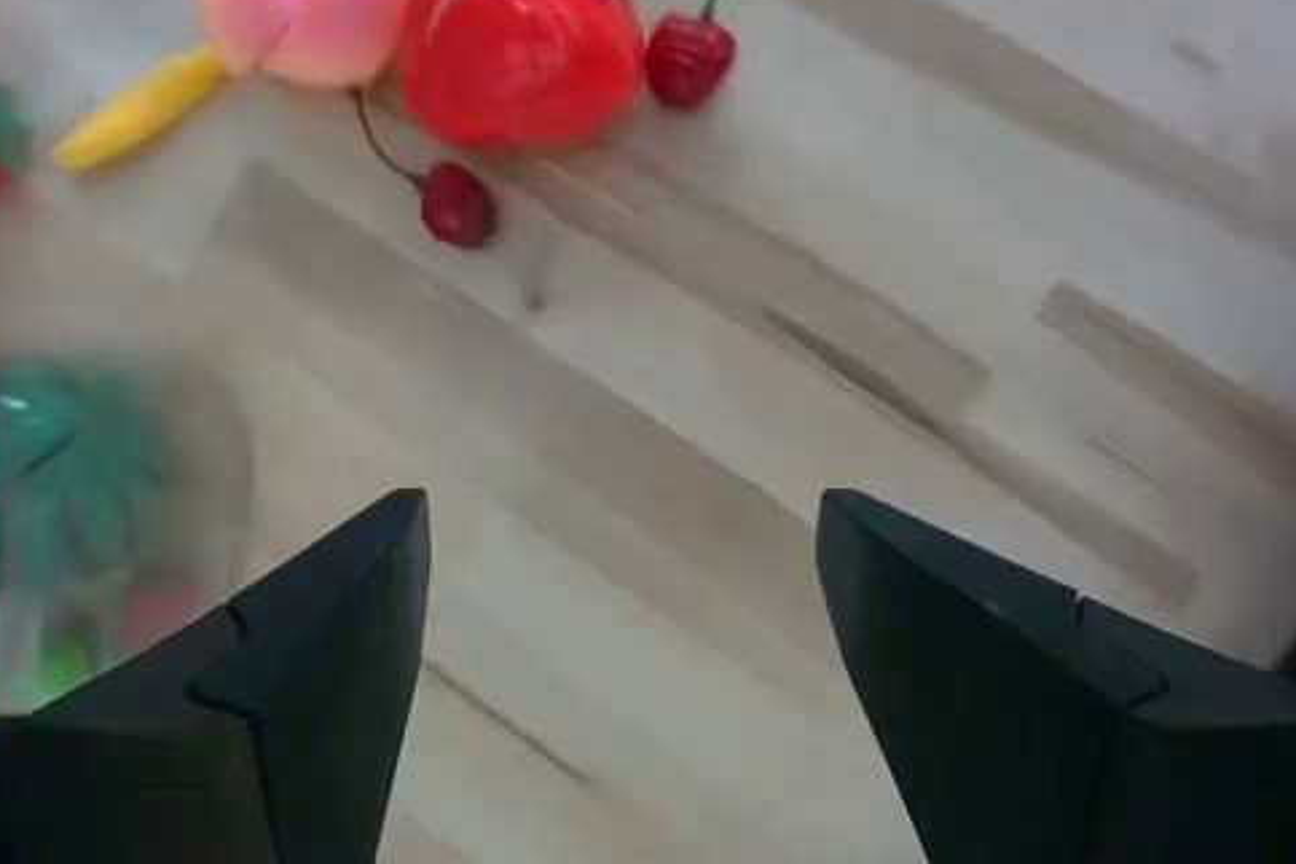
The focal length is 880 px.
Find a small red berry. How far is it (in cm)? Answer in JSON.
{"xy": [457, 207], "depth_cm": 22.9}
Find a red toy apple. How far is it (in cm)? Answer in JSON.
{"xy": [524, 46], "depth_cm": 19.3}
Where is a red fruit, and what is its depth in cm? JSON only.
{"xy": [690, 49], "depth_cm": 21.6}
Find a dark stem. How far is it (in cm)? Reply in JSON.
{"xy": [387, 162], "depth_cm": 23.7}
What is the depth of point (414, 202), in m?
0.247
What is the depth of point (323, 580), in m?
0.078
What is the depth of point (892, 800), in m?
0.232
